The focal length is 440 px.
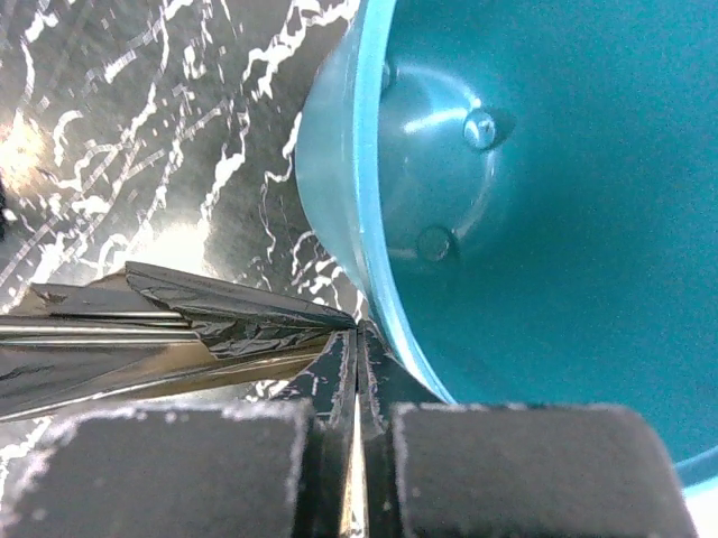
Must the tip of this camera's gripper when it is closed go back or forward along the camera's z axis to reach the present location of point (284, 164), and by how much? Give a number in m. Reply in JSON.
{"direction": "forward", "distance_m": 0.210}

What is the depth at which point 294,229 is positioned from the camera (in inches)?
14.69

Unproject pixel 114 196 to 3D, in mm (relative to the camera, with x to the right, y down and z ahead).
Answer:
(-187, -58, 329)

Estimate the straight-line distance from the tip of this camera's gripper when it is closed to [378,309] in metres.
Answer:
0.039

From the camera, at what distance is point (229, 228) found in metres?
0.358

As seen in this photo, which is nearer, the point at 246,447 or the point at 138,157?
the point at 246,447

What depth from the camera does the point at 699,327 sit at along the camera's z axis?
0.693ft

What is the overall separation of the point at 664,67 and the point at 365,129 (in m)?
0.237

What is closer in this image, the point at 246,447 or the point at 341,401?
the point at 246,447

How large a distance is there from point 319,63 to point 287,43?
28mm

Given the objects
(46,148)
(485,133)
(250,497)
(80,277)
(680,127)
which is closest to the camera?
(250,497)

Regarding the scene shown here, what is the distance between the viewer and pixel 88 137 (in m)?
0.315

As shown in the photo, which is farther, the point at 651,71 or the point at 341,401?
the point at 651,71

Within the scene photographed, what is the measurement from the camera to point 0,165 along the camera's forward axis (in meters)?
0.304

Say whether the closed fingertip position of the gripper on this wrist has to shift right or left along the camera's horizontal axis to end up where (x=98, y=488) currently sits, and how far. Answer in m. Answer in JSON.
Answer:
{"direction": "left", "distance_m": 0.017}

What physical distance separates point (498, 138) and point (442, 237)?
0.099 metres

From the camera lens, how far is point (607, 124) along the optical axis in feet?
0.935

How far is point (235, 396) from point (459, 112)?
321 millimetres

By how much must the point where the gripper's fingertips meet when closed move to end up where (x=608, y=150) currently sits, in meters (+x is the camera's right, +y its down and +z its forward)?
(0.164, -0.101, 0.138)

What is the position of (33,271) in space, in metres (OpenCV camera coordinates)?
(-0.246, -0.001, 0.324)

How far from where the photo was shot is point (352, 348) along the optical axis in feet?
0.377

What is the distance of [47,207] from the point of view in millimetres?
318

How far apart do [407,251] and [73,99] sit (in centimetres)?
28.0

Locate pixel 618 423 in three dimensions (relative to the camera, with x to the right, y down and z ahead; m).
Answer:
(0.020, 0.012, 0.034)

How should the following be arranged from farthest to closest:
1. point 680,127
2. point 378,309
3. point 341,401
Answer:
point 680,127 > point 378,309 > point 341,401

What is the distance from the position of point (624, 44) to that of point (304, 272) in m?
0.276

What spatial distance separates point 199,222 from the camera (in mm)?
350
